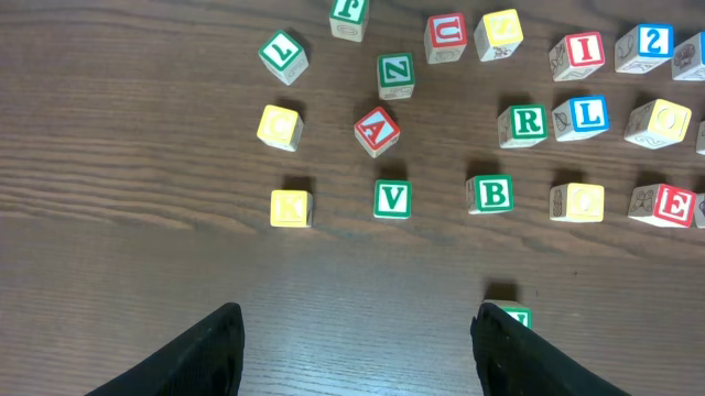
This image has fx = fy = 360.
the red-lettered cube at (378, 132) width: 0.03 meters
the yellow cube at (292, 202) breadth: 0.03 meters
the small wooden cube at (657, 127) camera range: 0.29 meters
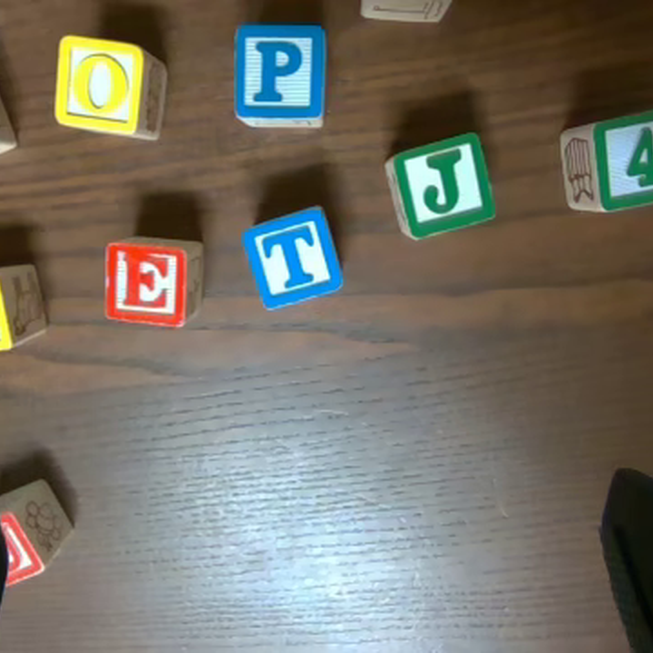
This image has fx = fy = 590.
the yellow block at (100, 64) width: 0.03 meters
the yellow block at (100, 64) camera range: 0.20 meters
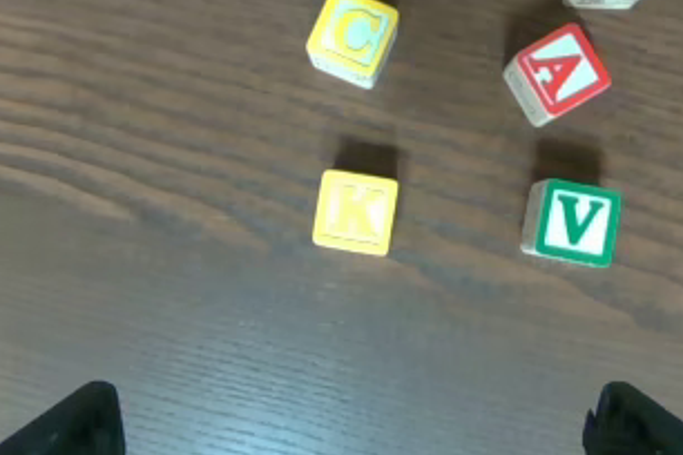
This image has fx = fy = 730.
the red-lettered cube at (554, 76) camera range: 0.29 meters
